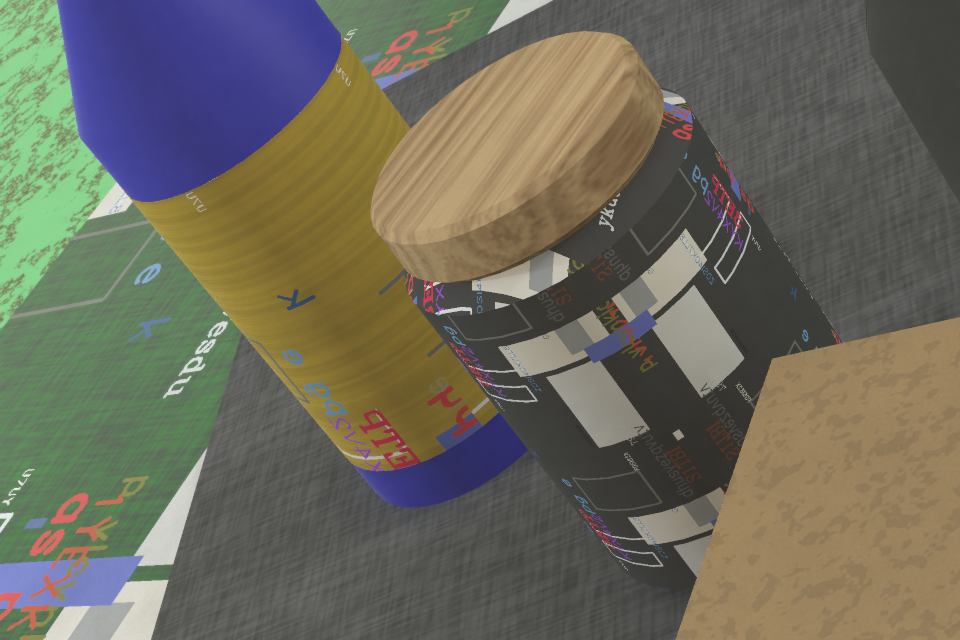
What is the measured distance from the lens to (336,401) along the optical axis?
22.72 inches

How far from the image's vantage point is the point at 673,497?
47.7 cm

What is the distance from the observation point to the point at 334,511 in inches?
24.47

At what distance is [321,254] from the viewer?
549mm

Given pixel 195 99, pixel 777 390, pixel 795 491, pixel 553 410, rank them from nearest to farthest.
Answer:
pixel 795 491 → pixel 777 390 → pixel 553 410 → pixel 195 99

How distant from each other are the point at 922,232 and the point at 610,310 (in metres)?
0.141

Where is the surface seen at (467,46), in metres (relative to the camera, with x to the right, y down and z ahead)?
(-0.005, -0.103, 0.819)

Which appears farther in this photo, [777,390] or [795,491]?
[777,390]

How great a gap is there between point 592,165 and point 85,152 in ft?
9.143

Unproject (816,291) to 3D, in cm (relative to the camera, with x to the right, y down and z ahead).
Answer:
(8.8, -0.7, 56.7)

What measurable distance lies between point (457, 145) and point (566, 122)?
32 millimetres

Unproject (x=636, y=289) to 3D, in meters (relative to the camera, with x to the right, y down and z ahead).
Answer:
(0.032, -0.006, 0.450)

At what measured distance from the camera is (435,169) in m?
0.470

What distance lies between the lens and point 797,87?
0.653m

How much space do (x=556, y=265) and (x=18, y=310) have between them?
0.482 meters

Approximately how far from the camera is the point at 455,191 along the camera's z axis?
456 millimetres

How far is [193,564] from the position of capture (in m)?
0.645

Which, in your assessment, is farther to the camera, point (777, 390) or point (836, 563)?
point (777, 390)

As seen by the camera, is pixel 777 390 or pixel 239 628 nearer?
pixel 777 390

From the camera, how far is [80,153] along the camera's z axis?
10.382ft

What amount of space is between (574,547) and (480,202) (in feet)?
0.422

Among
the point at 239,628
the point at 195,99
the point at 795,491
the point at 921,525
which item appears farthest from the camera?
the point at 239,628
